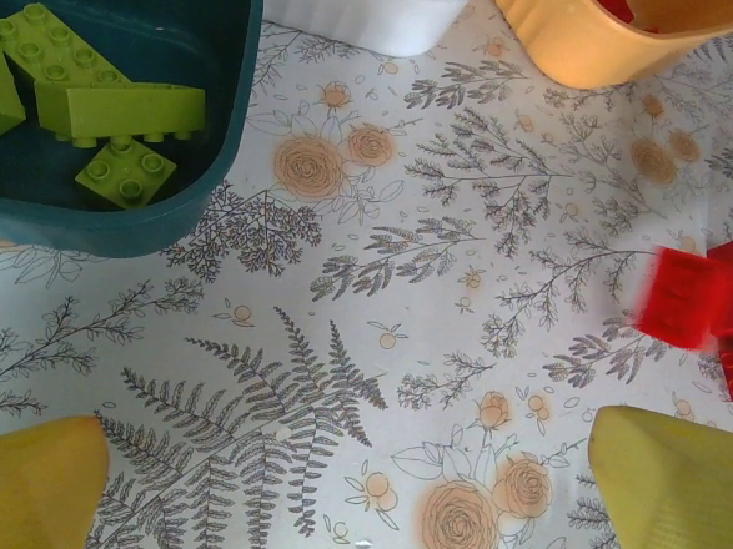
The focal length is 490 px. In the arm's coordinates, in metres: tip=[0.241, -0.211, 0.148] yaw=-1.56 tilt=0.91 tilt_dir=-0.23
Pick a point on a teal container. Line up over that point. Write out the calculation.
Teal container: pixel (176, 20)
Where the gripper would land: (257, 459)
Error right in the picture ≈ -0.060 m
Error up in the picture ≈ 0.221 m
Picture right, in the arm's axes = (cos(yaw), sin(yaw)) = (cos(-1.56), sin(-1.56)) = (0.011, -1.000)
Picture up, in the arm's axes = (-sin(yaw), cos(yaw)) = (1.000, 0.011)
Move = error right · picture right + error up · picture up = -0.060 · (0.011, -1.000) + 0.221 · (1.000, 0.011) = (0.220, 0.062) m
New position = tip + move = (0.241, -0.211) + (0.220, 0.062) = (0.461, -0.149) m
Length of the move = √(0.220² + 0.062²) = 0.229 m
Already lined up (within 0.02 m)? 0.229 ≥ 0.02, so no
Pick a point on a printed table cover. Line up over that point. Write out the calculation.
Printed table cover: pixel (371, 363)
Where the gripper would land: (257, 459)
Error right in the picture ≈ 0.052 m
Error up in the picture ≈ 0.043 m
Picture right, in the arm's axes = (cos(yaw), sin(yaw)) = (cos(-1.56), sin(-1.56)) = (0.011, -1.000)
Picture up, in the arm's axes = (-sin(yaw), cos(yaw)) = (1.000, 0.011)
Move = error right · picture right + error up · picture up = 0.052 · (0.011, -1.000) + 0.043 · (1.000, 0.011) = (0.044, -0.052) m
New position = tip + move = (0.241, -0.211) + (0.044, -0.052) = (0.285, -0.263) m
Length of the move = √(0.044² + (-0.052)²) = 0.068 m
Already lined up (within 0.02 m)? 0.068 ≥ 0.02, so no
